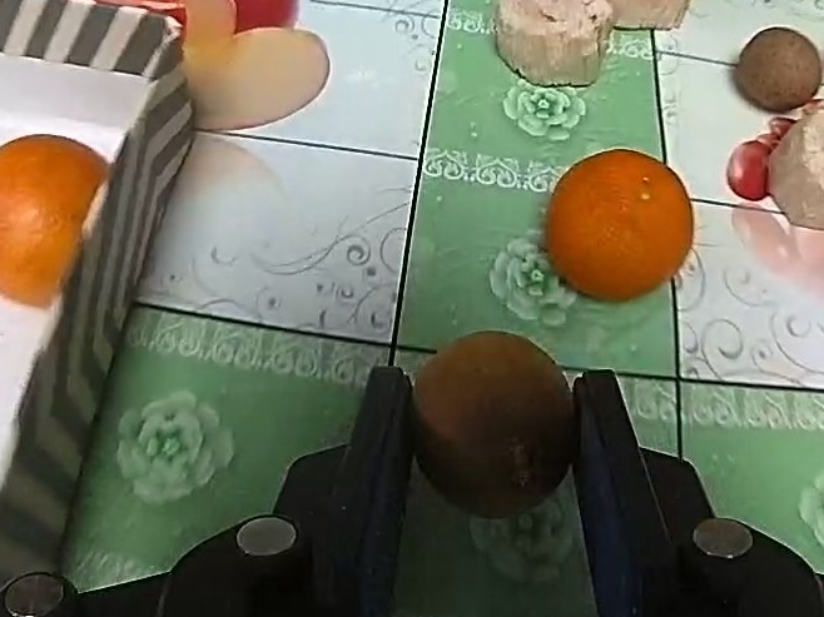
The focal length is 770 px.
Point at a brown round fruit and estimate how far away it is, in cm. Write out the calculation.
Pixel: (494, 402)
Endpoints: (494, 332), (494, 517)
Size in the image = 517 − 332 = 185 px
Physical size ≈ 2.8 cm
Distance from the camera = focal length × physical size ÷ size in the image = 770 × 2.8 ÷ 185 = 11.7 cm
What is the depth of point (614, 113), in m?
0.190
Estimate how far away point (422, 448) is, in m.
0.111
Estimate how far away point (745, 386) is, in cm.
15.3
